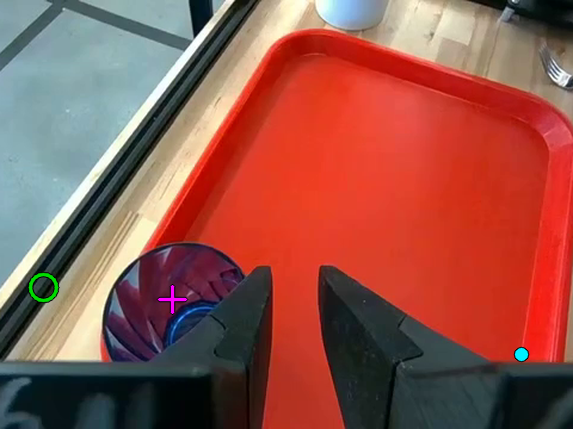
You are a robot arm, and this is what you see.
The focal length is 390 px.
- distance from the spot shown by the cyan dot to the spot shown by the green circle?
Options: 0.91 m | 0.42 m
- 0.42 m
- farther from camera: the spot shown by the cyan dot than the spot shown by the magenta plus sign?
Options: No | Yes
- Yes
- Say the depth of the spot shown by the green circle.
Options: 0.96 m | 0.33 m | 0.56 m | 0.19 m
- 0.33 m
